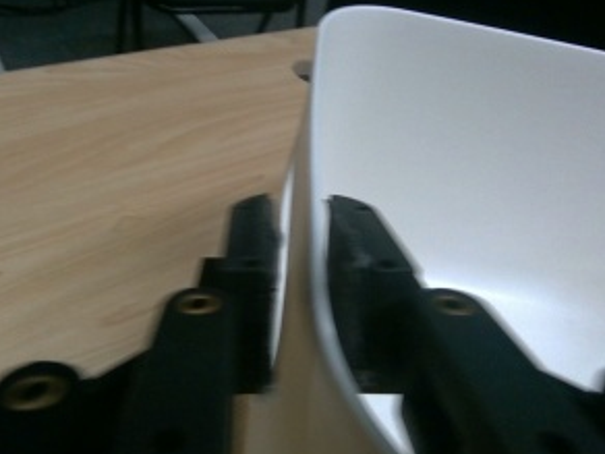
> Which is more close to camera, the spot at (450, 204) or the spot at (427, 42)?
1: the spot at (450, 204)
2: the spot at (427, 42)
2: the spot at (427, 42)
> Which is more close to camera, the spot at (311, 9) or the spot at (415, 34)?
1: the spot at (311, 9)
2: the spot at (415, 34)
2: the spot at (415, 34)
> Which is more close to camera, the spot at (141, 106) or the spot at (415, 197)?
1: the spot at (141, 106)
2: the spot at (415, 197)
2: the spot at (415, 197)
